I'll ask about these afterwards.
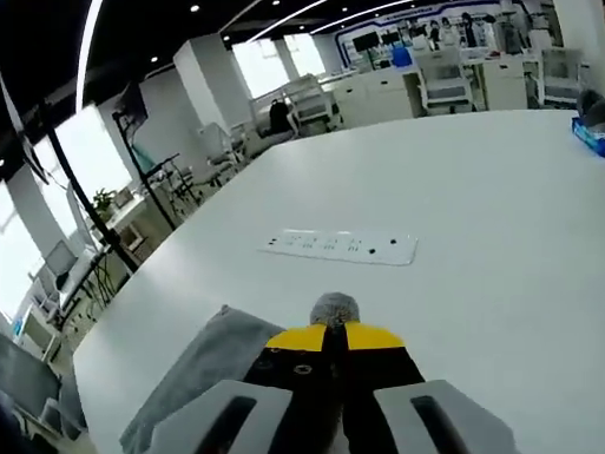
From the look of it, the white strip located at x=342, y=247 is 37.9 cm from the camera.
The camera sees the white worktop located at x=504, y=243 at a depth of 24.1 cm.
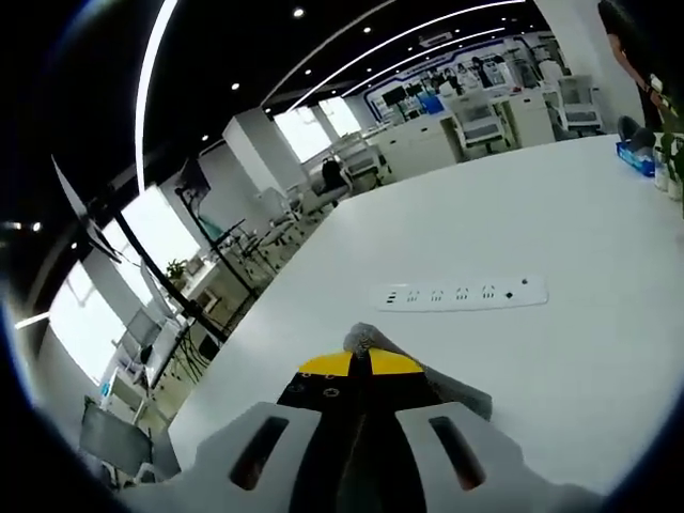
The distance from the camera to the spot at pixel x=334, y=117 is 551.6 cm.
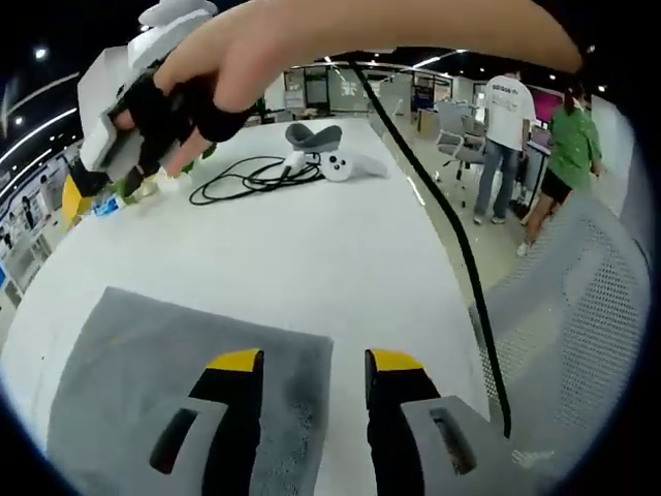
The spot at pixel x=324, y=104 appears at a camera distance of 511.1 cm.
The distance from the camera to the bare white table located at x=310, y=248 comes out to 26.6 cm.
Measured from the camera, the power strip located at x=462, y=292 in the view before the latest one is 32.2 cm away.
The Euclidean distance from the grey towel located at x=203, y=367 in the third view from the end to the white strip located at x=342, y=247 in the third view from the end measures 27.8 cm.
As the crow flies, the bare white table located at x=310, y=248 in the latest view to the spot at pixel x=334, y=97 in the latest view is 628.6 cm.
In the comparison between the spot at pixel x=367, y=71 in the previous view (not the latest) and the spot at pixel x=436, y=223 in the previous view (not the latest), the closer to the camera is the spot at pixel x=436, y=223 in the previous view (not the latest).
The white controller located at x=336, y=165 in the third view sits 41.0 cm from the camera.
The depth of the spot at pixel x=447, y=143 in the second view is 208.9 cm.
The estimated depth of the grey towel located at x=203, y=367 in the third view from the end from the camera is 29.3 cm.
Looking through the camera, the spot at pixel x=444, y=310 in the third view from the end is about 22.5 cm away.
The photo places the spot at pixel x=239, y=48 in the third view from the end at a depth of 464.1 cm.
